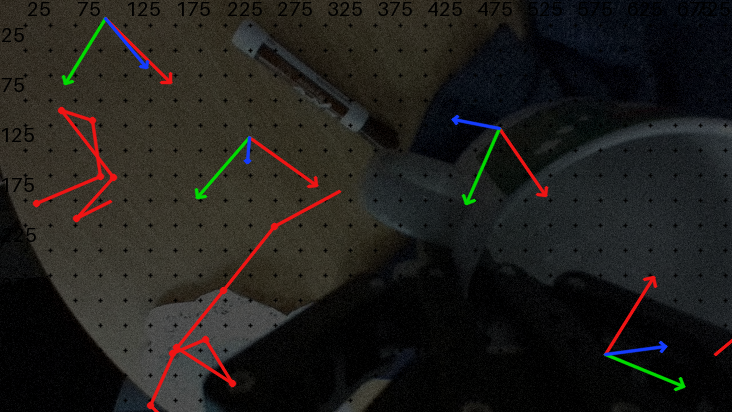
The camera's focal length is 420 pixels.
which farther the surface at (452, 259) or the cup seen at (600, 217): cup seen at (600, 217)
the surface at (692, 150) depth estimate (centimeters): 16
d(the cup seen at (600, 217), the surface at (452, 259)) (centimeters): 10
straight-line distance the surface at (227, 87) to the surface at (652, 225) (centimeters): 25
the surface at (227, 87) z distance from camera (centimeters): 27
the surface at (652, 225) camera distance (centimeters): 19
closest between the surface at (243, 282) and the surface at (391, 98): surface at (391, 98)
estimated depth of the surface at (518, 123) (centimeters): 15
